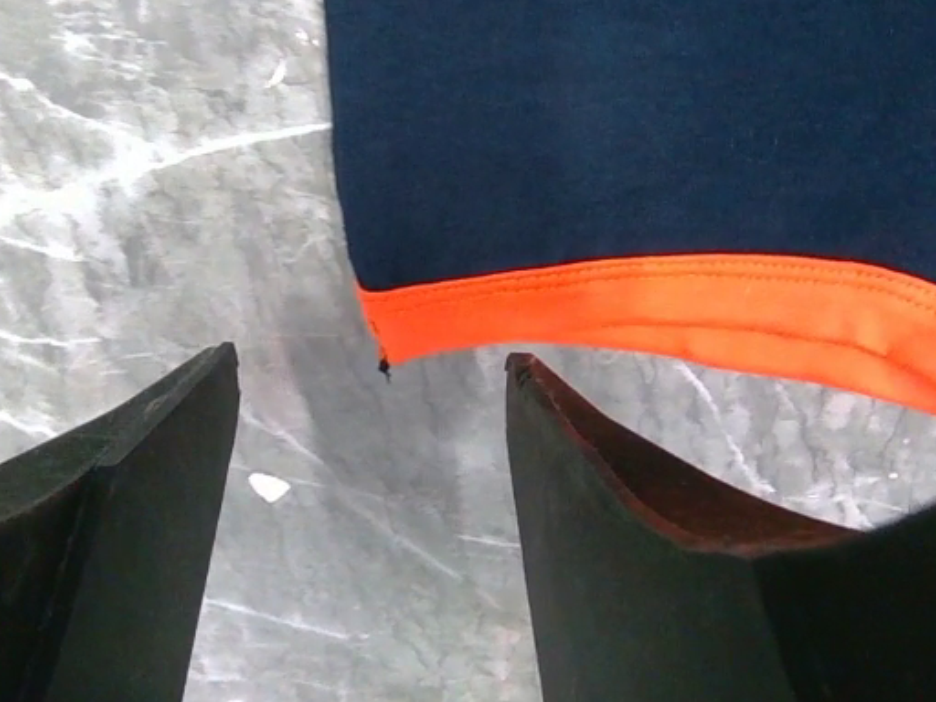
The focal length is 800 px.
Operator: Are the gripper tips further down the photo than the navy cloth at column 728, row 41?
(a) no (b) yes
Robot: (b) yes
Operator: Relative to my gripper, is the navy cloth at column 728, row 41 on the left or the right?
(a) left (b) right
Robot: (b) right
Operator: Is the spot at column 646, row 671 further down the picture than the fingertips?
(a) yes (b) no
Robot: (a) yes
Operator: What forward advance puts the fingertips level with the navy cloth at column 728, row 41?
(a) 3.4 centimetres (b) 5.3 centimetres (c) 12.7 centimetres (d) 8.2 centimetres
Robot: (a) 3.4 centimetres
